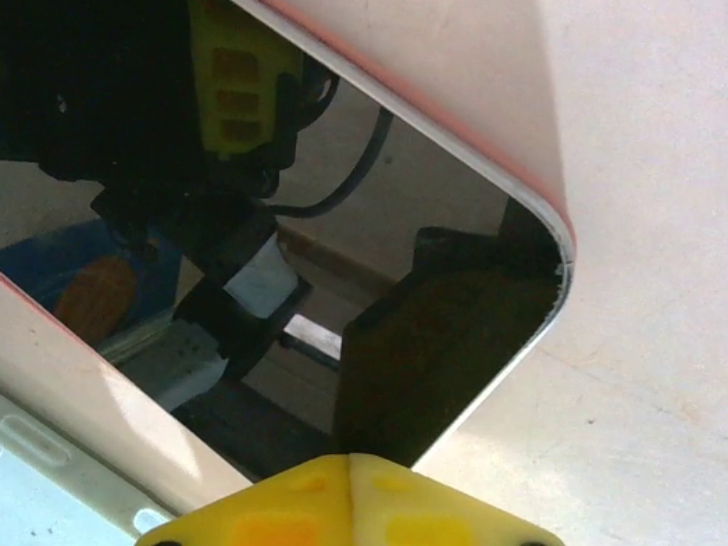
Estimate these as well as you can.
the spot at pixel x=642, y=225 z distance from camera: 3.3 inches
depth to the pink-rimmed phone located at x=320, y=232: 3.8 inches
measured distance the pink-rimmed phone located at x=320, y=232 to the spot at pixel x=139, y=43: 1.8 inches
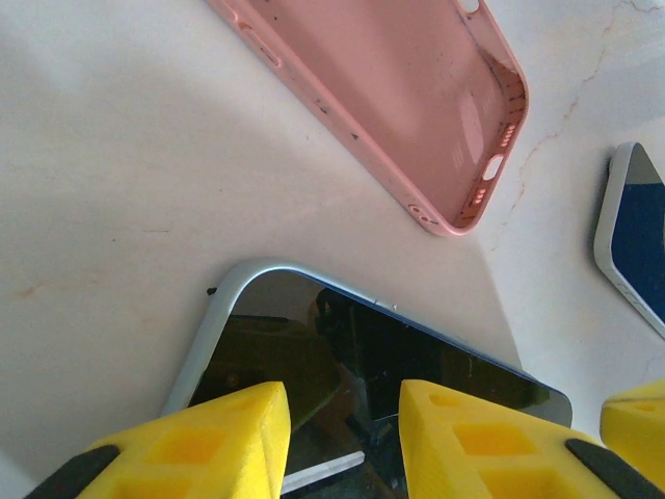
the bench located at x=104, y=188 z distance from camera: 3.3 inches
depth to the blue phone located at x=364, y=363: 4.6 inches
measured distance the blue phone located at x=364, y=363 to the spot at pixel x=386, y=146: 2.6 inches
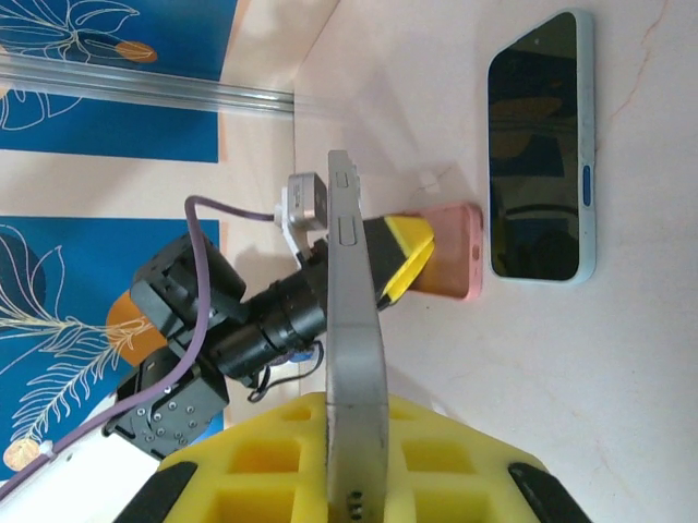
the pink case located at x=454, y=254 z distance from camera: 13.1 inches
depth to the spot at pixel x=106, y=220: 28.7 inches
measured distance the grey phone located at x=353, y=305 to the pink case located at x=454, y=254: 10.8 inches
